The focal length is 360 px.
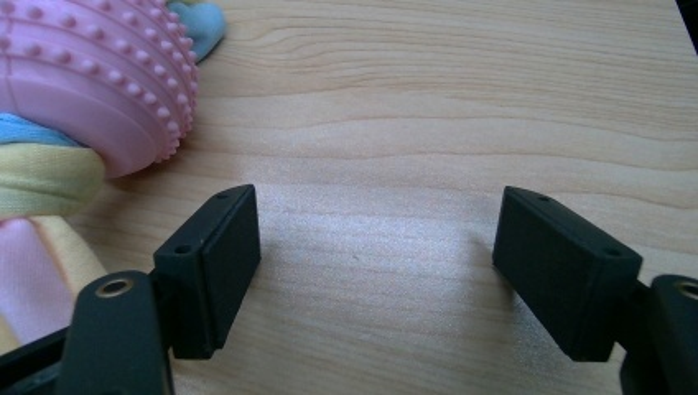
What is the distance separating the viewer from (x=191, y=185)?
0.114m

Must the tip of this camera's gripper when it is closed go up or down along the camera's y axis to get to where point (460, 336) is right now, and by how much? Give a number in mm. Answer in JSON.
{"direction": "down", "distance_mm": 29}

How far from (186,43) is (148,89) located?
0.071ft

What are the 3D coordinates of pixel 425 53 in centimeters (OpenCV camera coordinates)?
(3.1, -5.8, 14.3)

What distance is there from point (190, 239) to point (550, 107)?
0.127 metres

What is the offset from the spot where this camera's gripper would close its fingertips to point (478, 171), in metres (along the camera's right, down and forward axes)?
(0.033, -0.015, 0.004)

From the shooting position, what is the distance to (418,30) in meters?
0.150

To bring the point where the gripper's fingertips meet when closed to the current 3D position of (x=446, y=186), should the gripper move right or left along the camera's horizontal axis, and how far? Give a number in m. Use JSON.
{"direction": "right", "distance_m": 0.022}

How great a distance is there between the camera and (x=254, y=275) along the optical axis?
100 millimetres

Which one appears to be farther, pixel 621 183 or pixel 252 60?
pixel 252 60

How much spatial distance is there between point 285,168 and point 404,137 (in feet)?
0.136

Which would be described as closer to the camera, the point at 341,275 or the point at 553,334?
the point at 553,334

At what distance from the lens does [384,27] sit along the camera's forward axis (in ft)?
0.496

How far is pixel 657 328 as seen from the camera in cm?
5.2

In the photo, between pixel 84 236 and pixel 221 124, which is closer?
pixel 84 236

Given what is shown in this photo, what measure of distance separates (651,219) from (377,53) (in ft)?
0.356

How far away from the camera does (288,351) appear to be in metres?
0.091

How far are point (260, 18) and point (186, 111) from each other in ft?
0.245

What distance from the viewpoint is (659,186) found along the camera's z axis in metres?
0.113

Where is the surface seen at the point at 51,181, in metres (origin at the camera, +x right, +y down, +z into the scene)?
(-0.065, -0.003, 0.078)

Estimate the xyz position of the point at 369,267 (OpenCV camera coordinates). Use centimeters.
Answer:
(0.6, 2.0, 10.1)

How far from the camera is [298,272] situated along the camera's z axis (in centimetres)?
10.0

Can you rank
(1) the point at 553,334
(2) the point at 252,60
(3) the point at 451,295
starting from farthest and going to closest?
(2) the point at 252,60
(3) the point at 451,295
(1) the point at 553,334

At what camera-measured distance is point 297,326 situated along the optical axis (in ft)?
0.307

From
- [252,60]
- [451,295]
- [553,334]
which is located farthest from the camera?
[252,60]

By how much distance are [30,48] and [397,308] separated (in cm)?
10.0

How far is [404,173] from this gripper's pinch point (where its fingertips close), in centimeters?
1.7
